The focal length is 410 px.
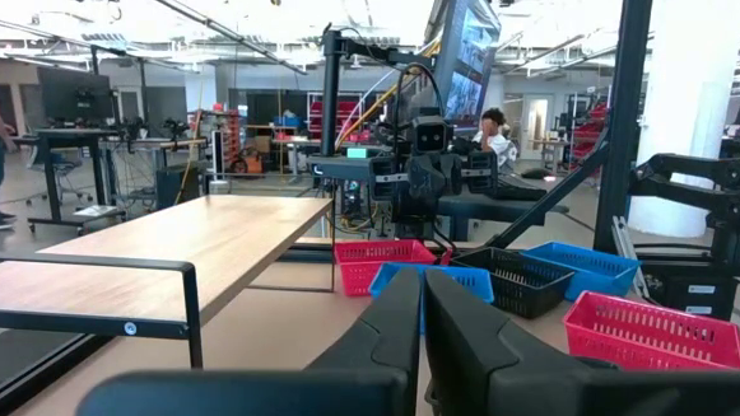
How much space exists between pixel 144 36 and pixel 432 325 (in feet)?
15.890

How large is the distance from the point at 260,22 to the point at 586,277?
407.5 centimetres

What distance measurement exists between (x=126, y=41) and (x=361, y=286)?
453.8 centimetres

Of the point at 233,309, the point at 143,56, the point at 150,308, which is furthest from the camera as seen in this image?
the point at 143,56

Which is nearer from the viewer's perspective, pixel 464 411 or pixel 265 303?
pixel 464 411

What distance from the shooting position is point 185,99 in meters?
4.156

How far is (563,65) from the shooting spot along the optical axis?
3.770 meters

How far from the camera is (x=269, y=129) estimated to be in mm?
3996

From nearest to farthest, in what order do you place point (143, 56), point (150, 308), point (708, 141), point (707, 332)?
1. point (150, 308)
2. point (707, 332)
3. point (708, 141)
4. point (143, 56)

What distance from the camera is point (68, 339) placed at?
1.567 feet

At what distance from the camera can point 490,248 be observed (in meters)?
0.716

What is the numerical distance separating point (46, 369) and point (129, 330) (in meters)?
0.279

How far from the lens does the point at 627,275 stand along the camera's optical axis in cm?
61.4

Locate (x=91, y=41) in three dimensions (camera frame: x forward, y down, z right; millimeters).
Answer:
(4091, -1626, -2717)

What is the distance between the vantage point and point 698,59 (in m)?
2.760

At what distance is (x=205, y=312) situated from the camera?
0.876 ft

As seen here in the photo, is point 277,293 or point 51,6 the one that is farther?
point 51,6

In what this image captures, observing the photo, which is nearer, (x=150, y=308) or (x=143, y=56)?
(x=150, y=308)

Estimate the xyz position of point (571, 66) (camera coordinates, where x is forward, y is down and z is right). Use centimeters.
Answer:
(379.4, -132.6, 188.8)

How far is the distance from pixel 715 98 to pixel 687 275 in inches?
117.04

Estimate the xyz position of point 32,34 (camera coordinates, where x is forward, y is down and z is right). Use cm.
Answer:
(404.9, -166.0, -323.3)

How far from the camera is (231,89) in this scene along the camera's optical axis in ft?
13.627

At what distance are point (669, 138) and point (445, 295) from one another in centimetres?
364.5
